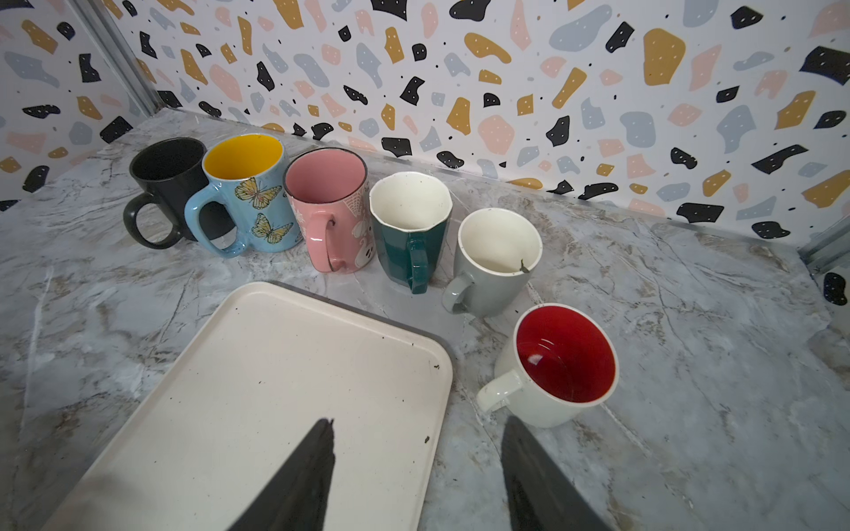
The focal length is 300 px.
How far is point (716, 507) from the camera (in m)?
0.26
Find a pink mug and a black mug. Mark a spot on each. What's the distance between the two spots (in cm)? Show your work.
Pink mug: at (326, 185), depth: about 35.9 cm
Black mug: at (160, 181), depth: about 33.1 cm
Offset in the image plane: about 17.5 cm
Depth offset = 35.9 - 33.1 = 2.8 cm
Total distance = sqrt(offset in the image plane^2 + depth offset^2) = sqrt(17.5^2 + 2.8^2) = 17.7 cm
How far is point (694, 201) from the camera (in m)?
0.46
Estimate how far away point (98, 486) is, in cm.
25.0
